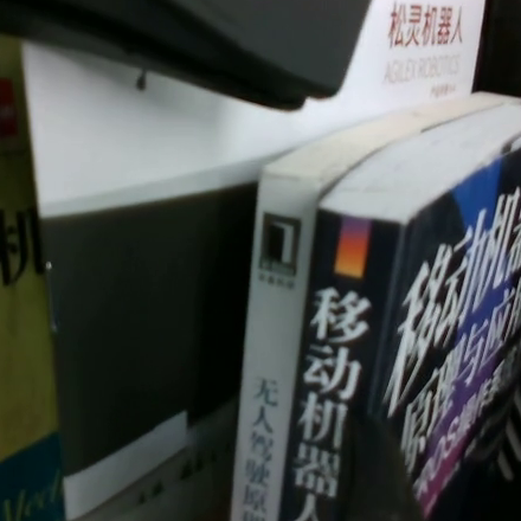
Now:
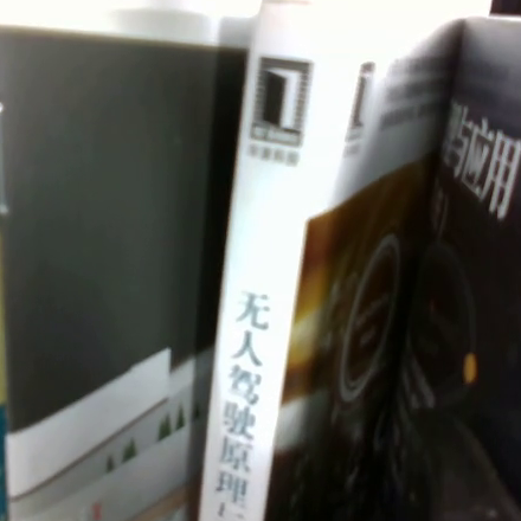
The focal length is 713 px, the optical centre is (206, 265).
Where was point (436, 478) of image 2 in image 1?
on the gripper
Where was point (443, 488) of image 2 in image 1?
on the gripper
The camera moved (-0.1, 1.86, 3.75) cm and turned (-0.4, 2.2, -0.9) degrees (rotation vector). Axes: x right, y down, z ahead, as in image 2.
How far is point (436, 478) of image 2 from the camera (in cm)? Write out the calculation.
Match in image 1: it moves with the camera, so can't triangulate
Depth by eye ≈ 9.1 cm
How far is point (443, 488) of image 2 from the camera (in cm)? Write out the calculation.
Match in image 1: it moves with the camera, so can't triangulate
Depth by eye ≈ 8.8 cm
